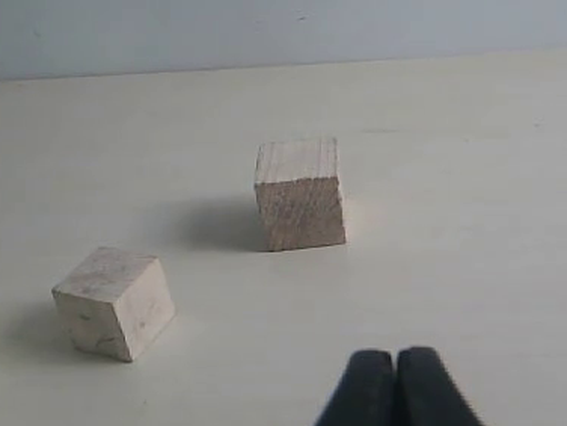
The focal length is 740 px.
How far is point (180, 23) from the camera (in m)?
0.689
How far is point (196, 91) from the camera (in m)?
0.669
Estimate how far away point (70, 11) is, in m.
0.688
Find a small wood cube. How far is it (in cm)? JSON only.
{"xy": [113, 302], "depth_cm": 36.3}
